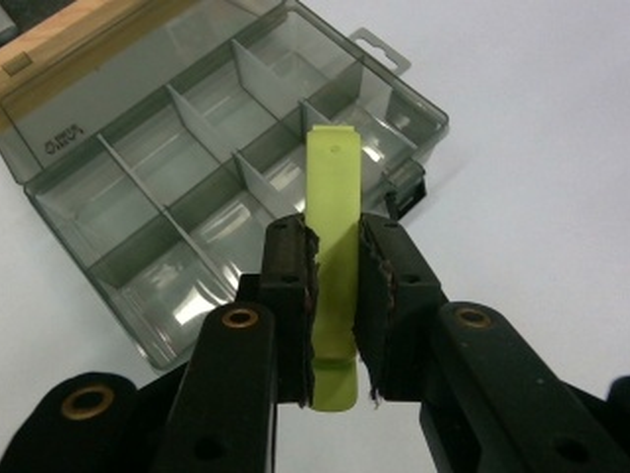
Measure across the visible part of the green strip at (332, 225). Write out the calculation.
Physical span ≈ 6.5 cm
Edges: (332, 125), (332, 410)
Span in the image = 410 - 125 = 285 px
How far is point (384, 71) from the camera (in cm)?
24.1
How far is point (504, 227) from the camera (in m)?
0.249
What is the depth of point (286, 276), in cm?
7.6
